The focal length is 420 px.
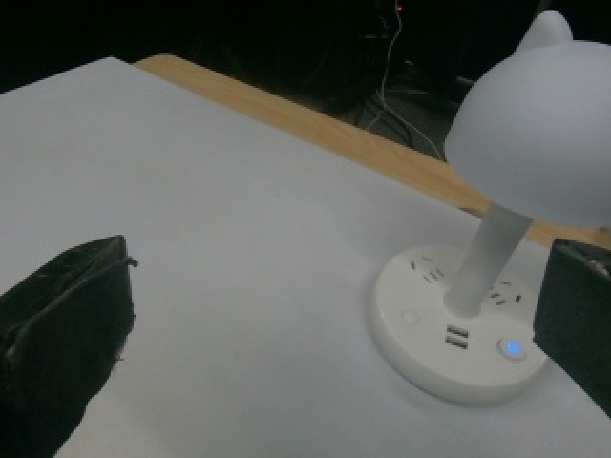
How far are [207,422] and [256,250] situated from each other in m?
0.141

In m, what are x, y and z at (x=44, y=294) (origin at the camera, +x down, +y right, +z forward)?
(0.010, -0.041, 0.063)

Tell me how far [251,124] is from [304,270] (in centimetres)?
22.7

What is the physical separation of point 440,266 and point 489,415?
101mm

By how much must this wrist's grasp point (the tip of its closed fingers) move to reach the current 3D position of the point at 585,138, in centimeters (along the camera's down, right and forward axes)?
(-4.4, 10.3, 5.1)

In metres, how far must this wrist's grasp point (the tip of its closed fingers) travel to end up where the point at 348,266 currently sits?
0.231

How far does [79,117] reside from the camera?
1.537 feet

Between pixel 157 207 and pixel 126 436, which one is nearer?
pixel 126 436

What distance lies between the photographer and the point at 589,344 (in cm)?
7.7

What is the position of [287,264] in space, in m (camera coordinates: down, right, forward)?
(0.029, -0.015, 0.337)

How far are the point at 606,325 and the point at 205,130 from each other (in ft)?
1.473

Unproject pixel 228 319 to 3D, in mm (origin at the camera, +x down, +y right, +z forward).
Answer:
(65, -56, 295)

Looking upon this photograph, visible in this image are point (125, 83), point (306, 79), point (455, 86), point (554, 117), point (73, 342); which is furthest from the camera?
point (455, 86)

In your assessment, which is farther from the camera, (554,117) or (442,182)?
(442,182)

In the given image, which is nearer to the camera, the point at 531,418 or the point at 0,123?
the point at 531,418

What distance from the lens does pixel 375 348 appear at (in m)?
0.288

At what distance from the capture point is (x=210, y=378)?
26.2 cm

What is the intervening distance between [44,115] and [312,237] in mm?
355

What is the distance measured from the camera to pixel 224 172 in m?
0.417

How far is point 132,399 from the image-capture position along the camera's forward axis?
0.248 meters

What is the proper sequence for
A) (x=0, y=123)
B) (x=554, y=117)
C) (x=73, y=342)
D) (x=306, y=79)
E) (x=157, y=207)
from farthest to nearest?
(x=306, y=79) > (x=0, y=123) > (x=157, y=207) > (x=554, y=117) > (x=73, y=342)

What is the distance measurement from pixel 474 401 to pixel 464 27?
181.7 cm

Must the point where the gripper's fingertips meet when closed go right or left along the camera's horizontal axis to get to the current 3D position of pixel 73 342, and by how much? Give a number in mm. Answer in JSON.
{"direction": "left", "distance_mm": 42}

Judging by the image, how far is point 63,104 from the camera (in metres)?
0.488

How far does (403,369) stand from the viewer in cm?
26.3

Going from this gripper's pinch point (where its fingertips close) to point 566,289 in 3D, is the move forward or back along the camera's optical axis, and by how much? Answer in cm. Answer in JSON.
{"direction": "back", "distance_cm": 3.1}

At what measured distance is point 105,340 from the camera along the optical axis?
0.246 feet
